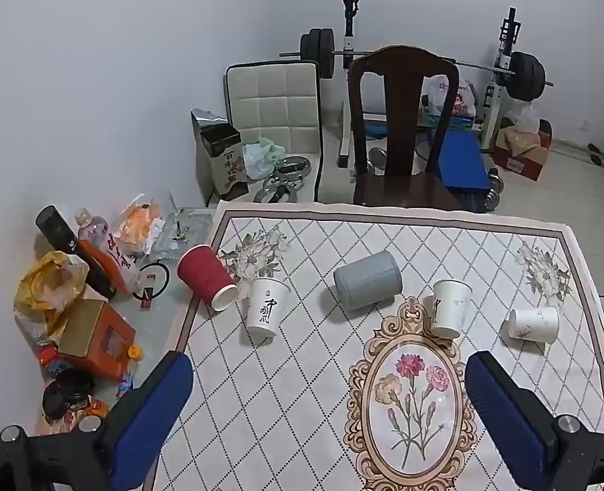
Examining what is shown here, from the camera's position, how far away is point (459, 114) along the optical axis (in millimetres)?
1771

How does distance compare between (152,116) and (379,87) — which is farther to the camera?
(379,87)

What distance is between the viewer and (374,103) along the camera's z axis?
2224 mm

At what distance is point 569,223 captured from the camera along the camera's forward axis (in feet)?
5.16

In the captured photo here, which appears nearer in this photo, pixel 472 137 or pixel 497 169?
pixel 472 137

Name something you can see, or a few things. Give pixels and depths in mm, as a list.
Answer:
- dark wooden chair [402,128]: 1180 mm
- patterned tablecloth [303,403]: 485 mm
- orange box [95,338]: 471 mm
- red cup [205,277]: 582 mm
- grey cup [367,280]: 537 mm
- white cup [450,307]: 503 mm

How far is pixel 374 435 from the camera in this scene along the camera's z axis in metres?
0.44

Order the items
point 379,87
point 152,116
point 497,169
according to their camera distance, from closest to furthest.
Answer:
1. point 152,116
2. point 497,169
3. point 379,87

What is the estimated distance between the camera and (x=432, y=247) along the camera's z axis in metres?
0.66

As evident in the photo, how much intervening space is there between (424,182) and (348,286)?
0.93m

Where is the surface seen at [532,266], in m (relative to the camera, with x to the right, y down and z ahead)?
(0.501, 0.043, 0.597)

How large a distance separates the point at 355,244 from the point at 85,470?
2.145ft

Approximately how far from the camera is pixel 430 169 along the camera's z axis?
1318 millimetres

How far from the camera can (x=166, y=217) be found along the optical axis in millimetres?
756

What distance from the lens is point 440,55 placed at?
1801 mm

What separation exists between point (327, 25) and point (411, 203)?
1.38 metres

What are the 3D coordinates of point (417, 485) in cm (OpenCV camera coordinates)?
(16.4, 35.5, 37.4)

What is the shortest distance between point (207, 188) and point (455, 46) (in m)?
1.80
